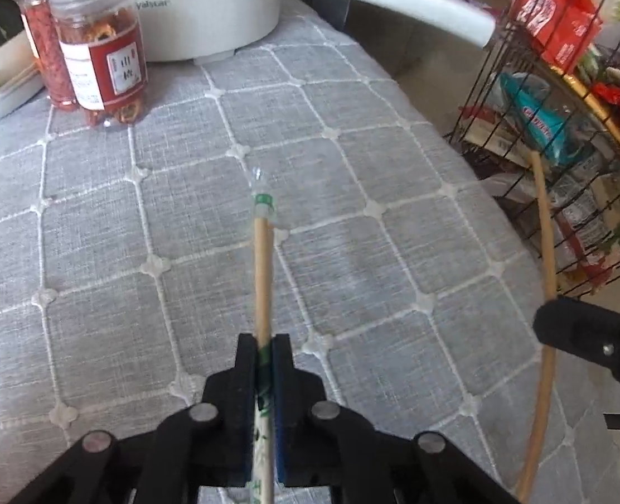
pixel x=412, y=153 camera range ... 0.257 meters
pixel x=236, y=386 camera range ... 0.087 meters
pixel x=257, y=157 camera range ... 0.227 meters
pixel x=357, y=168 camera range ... 0.239 meters
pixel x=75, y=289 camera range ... 0.160 meters
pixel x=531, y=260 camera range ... 0.235 meters
